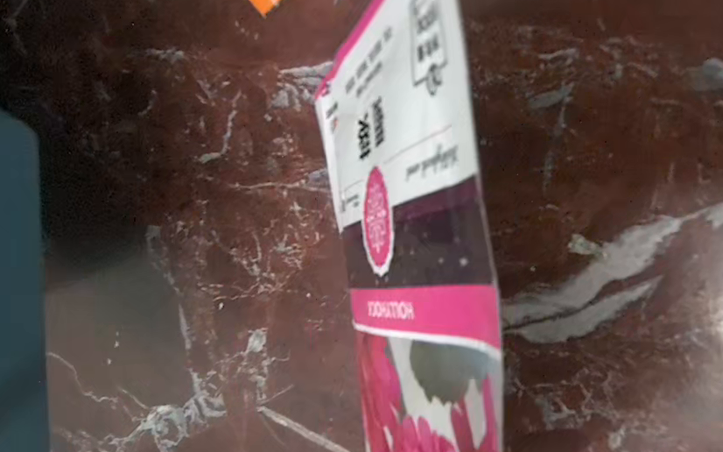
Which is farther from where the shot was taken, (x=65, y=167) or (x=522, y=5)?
(x=65, y=167)

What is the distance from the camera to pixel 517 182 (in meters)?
0.163

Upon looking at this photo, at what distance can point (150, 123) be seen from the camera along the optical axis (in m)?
0.257

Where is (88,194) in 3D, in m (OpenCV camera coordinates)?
(-0.115, -0.013, 0.299)

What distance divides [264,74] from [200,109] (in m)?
0.037

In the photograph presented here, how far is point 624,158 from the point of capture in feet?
0.465

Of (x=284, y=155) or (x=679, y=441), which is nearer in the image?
(x=679, y=441)

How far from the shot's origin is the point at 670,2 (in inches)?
4.91

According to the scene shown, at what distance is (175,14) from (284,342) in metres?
0.119

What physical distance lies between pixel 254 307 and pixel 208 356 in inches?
1.80

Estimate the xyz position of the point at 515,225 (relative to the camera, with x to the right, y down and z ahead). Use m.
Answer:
(0.046, 0.000, 0.168)

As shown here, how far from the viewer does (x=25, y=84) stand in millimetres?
301

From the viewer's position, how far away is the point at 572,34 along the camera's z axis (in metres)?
0.141

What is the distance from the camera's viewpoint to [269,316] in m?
0.250

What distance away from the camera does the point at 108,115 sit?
27.1 centimetres

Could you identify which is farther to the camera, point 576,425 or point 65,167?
point 65,167

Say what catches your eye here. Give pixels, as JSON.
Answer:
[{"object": "pink-flower seed bag", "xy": [420, 217]}]

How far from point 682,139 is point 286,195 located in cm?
13.8
